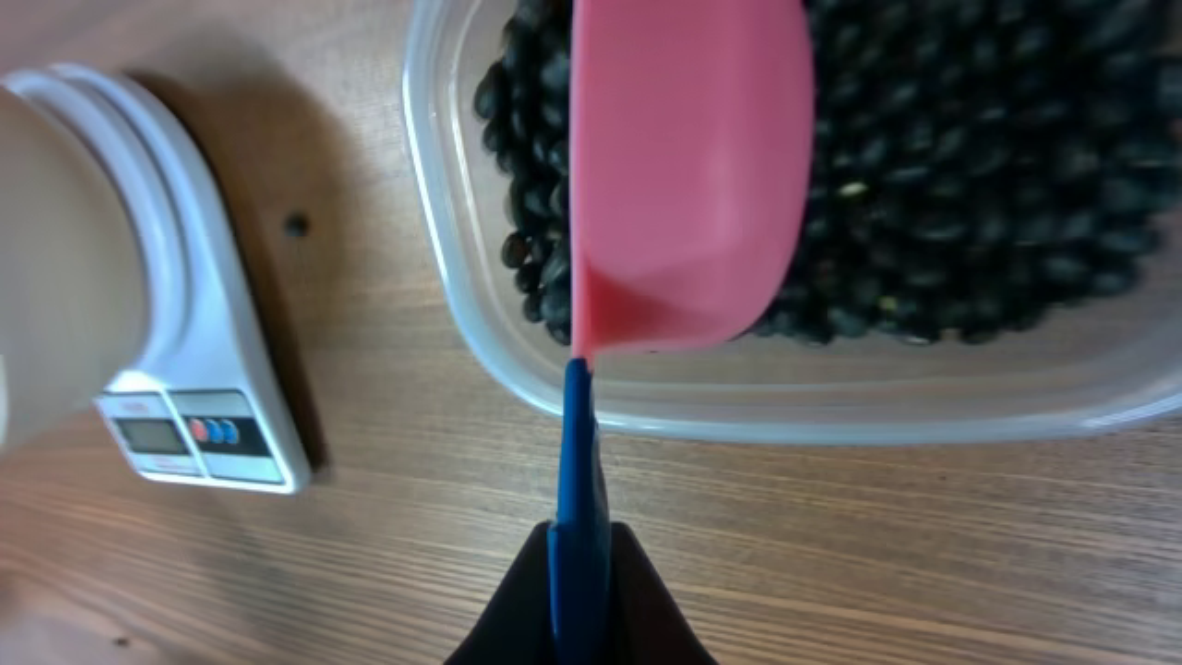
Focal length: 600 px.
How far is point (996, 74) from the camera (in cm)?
11.7
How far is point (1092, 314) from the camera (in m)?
0.112
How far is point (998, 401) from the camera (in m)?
0.107
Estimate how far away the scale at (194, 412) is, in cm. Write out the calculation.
Physical span ≈ 21.7 cm
Opposite edges: (82, 67), (219, 486)
Apparent span = √((219 − 82)² + (486 − 67)²) = 441 px
Distance from the camera = focal length × physical span ÷ apparent span = 600 × 21.7 ÷ 441 = 29.5 cm
